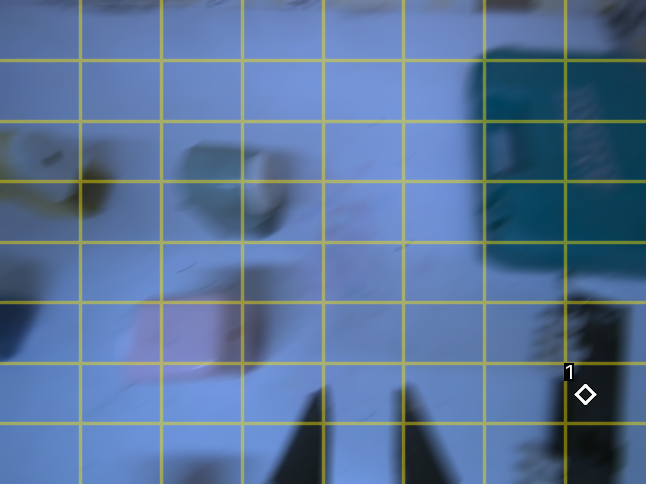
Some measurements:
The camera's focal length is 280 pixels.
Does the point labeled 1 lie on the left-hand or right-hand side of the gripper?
right
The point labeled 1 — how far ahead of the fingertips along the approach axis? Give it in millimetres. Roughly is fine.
93
